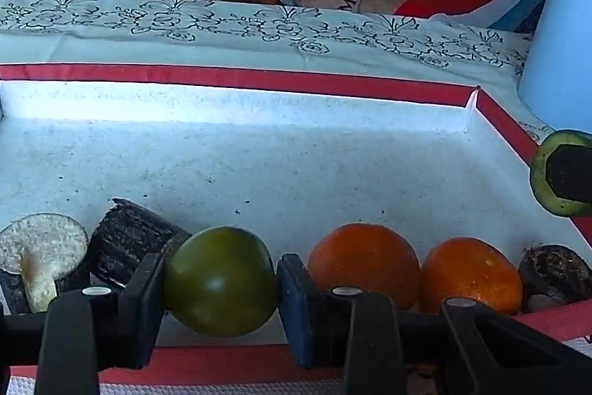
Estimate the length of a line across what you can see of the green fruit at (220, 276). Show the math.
Actual span ≈ 3.0 cm
Edges: (220, 227), (220, 336)
Apparent span = 336 - 227 = 109 px
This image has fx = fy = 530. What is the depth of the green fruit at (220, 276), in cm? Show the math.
Distance from the camera = focal length × actual span / apparent span = 530 × 3.0 / 109 = 14.6 cm
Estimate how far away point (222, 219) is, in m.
0.25
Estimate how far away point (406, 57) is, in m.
0.47
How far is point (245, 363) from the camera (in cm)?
15.3
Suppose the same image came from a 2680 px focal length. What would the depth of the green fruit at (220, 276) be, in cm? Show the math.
Distance from the camera = focal length × actual span / apparent span = 2680 × 3.0 / 109 = 73.8 cm
